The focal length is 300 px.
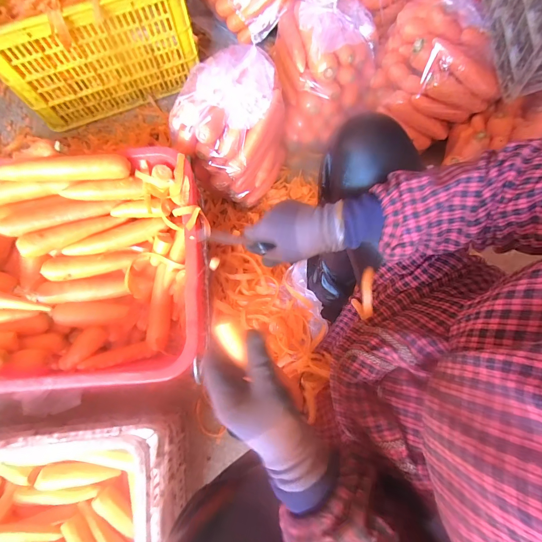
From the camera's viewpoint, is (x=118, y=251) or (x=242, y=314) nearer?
(x=118, y=251)

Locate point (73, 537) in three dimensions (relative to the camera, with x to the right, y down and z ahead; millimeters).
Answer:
(-353, 477, 533)

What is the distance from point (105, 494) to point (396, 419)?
0.569 m

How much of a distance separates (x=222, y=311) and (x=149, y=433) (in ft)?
0.897

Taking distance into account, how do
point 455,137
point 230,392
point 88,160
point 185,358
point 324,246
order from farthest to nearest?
point 455,137
point 88,160
point 185,358
point 324,246
point 230,392

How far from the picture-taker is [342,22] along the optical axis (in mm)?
655

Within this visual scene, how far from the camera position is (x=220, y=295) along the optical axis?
713mm

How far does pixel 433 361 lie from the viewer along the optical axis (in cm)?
32.6

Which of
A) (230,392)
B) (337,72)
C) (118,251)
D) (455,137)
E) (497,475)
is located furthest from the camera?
(455,137)

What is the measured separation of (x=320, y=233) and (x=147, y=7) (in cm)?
79.1

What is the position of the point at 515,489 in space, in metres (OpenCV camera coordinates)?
(0.134, 0.120, 0.163)

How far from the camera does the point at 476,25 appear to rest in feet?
2.035

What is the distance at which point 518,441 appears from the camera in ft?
0.564

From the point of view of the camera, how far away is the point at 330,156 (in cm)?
44.3

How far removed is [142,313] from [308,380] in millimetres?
403

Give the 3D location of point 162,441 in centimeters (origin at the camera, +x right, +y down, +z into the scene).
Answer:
(-20.9, 32.7, 57.0)

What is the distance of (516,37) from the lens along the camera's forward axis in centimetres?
52.1

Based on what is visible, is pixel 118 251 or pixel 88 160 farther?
pixel 118 251

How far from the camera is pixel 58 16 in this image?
67.3cm

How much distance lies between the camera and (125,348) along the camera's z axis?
673 mm

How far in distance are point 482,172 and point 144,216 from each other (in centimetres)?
55.7

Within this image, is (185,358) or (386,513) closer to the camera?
(386,513)

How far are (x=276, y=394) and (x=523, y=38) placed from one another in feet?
2.276
